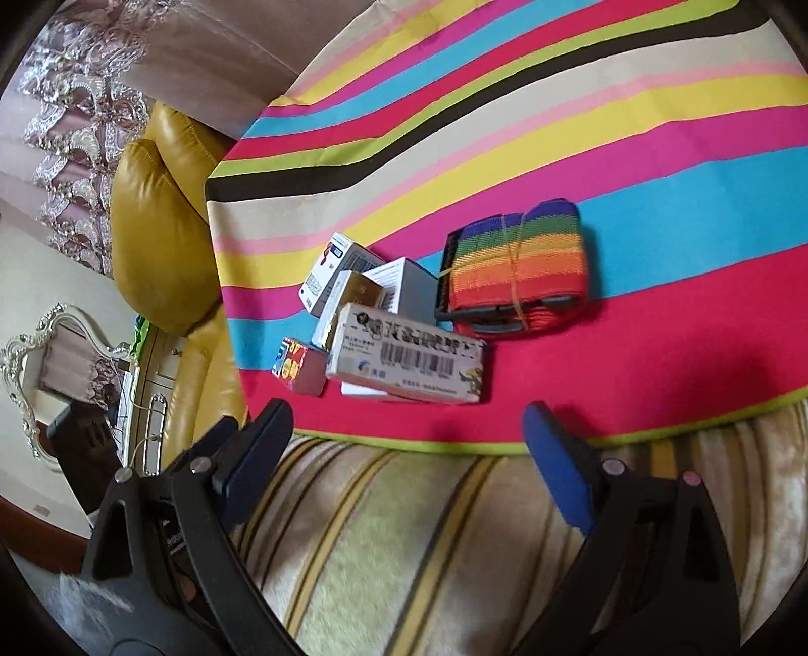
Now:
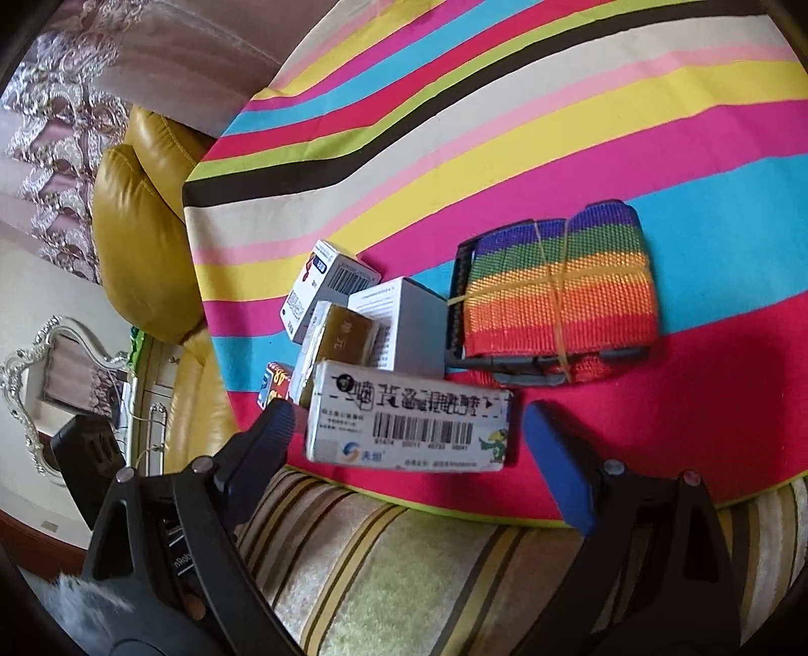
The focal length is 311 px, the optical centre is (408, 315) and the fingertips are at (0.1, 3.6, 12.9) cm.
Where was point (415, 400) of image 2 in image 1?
[411, 336]
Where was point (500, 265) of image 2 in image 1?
[476, 246]
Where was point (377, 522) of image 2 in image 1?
[363, 477]
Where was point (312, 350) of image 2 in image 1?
[335, 306]
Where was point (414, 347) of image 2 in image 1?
[412, 308]
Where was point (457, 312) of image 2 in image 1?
[444, 281]
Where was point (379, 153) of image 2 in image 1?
[387, 161]
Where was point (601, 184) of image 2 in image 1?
[561, 190]
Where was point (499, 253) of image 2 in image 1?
[475, 238]
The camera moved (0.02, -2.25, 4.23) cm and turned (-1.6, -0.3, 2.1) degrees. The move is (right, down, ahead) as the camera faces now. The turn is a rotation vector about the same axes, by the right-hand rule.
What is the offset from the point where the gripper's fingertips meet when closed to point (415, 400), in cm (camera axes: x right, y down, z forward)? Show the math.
Match in image 1: (411, 336)
Lens distortion: small
Without the rotation = (411, 336) rotated by (1.6, 0.3, -2.1) degrees = (413, 327)
Parallax in y = 327 - 400 = -73 px
Pixels from centre = 327 - 315 = 12 px
Depth = (focal length * move down - pixels from centre * move ahead) / parallax = (311 * (-2.25) - 12 * 4.23) / (-73) = (-699.75 - 50.76) / (-73) = -750.51 / (-73) = 10.3 cm
Right of the camera = (x - centre x) * depth / focal length = (415 - 408) * 10.3 / 311 = 0.2 cm
Down from the camera = (y - centre y) * depth / focal length = (400 - 315) * 10.3 / 311 = 2.8 cm
From the fingertips = (right, down, depth) - fingertips = (0.2, 2.8, 10.3) - (0.1, 3.6, 12.9) = (0.1, -0.8, -2.6) cm
Between the fingers? maybe
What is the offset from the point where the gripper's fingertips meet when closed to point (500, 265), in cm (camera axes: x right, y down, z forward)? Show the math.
Match in image 1: (476, 246)
Lens distortion: small
Without the rotation = (476, 246) rotated by (1.6, 0.3, -2.1) degrees = (475, 234)
Parallax in y = 234 - 265 = -31 px
Pixels from centre = 234 - 315 = -81 px
Depth = (focal length * move down - pixels from centre * move ahead) / parallax = (311 * (-2.25) - (-81) * 4.23) / (-31) = (-699.75 - (-342.63)) / (-31) = -357.12 / (-31) = 11.5 cm
Right of the camera ≈ 3.6 cm
Down from the camera ≈ -1.9 cm
From the fingertips = (right, down, depth) - fingertips = (3.6, -1.9, 11.5) - (0.1, 3.6, 12.9) = (3.5, -5.5, -1.4) cm
Between the fingers? no
